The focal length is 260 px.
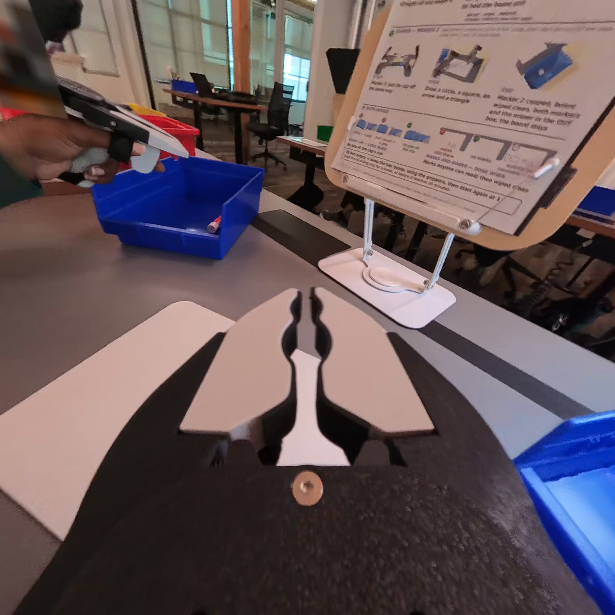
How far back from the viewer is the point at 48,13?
0.803 ft

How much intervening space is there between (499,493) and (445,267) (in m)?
2.512

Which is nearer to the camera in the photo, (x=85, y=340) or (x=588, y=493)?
(x=588, y=493)

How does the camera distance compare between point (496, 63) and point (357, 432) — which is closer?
point (357, 432)

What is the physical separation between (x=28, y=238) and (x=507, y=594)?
0.666 metres

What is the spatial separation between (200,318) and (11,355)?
0.186 meters

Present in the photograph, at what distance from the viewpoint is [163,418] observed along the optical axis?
6.6 cm

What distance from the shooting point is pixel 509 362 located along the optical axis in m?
0.361

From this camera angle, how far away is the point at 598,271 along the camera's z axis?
1.646 m

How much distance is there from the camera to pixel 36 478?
194 millimetres

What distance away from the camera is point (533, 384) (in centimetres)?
33.5

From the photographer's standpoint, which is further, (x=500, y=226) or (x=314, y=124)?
(x=314, y=124)

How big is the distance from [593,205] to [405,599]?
1850 mm

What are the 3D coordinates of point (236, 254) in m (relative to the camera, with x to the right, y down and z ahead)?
(-0.136, -0.102, 0.493)

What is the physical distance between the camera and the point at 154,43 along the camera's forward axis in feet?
15.556

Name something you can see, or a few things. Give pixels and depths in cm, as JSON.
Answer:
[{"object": "flat white rectangular whiteboard", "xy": [100, 382], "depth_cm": 25.9}, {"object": "tilted wooden stand", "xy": [512, 240], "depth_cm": 29.0}]

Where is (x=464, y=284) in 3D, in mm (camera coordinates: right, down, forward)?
(1233, -178, 2029)

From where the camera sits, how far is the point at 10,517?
0.176m
